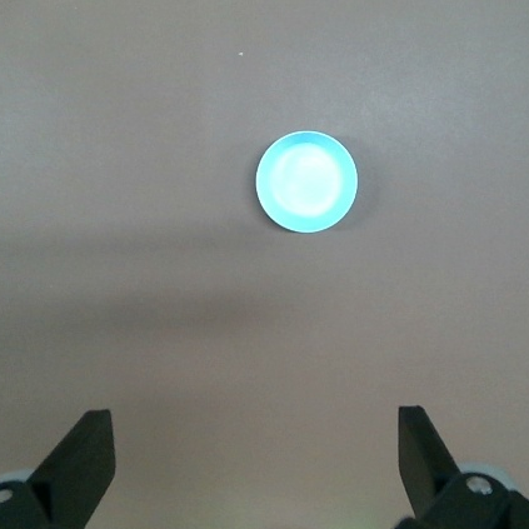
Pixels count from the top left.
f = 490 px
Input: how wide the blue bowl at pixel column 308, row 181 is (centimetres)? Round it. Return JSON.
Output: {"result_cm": 12}
